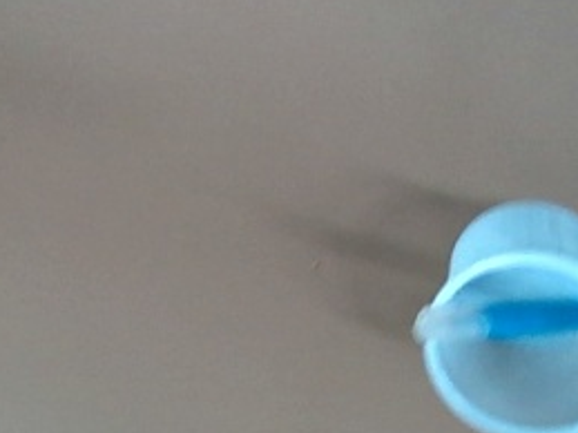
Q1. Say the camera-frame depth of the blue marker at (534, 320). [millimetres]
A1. The estimated depth of the blue marker at (534, 320) from the camera is 440 millimetres.

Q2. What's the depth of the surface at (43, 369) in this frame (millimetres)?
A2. In this image, the depth of the surface at (43, 369) is roughly 584 millimetres.

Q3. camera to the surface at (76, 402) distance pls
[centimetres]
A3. From the viewpoint of this photo, the surface at (76, 402) is 58.6 centimetres away.

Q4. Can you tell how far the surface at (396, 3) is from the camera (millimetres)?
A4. In camera coordinates, the surface at (396, 3) has a depth of 463 millimetres.

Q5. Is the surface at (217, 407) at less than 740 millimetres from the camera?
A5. yes

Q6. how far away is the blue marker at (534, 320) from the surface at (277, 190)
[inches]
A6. As the crow flies, the surface at (277, 190) to the blue marker at (534, 320) is 6.1 inches.

